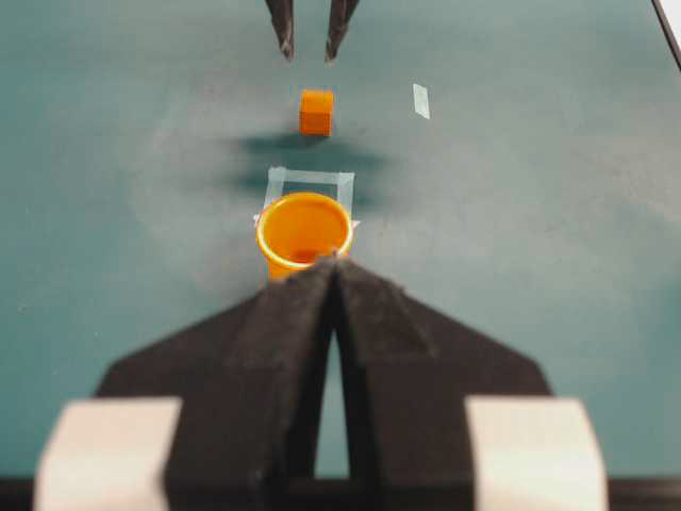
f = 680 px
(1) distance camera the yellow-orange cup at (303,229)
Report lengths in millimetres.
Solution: 458
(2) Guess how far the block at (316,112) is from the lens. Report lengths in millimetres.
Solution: 565
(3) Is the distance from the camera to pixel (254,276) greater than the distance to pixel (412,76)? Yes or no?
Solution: No.
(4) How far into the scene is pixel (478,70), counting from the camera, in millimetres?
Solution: 654
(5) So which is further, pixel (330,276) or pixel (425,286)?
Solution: pixel (425,286)
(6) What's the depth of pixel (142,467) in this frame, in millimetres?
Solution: 58
